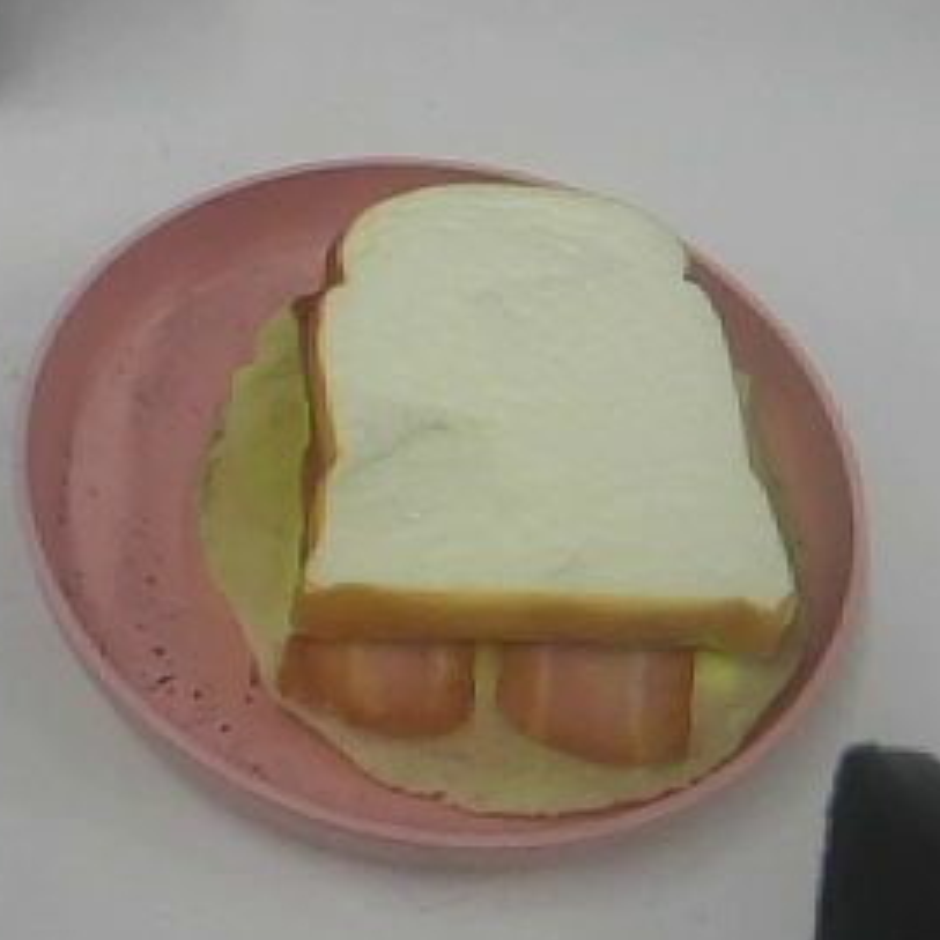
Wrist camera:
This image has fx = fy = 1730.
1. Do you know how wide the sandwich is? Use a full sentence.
The estimated width of the sandwich is 13.0 centimeters.
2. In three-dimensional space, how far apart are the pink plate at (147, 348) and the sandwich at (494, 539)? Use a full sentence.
From the pink plate at (147, 348) to the sandwich at (494, 539) it is 12.5 centimeters.
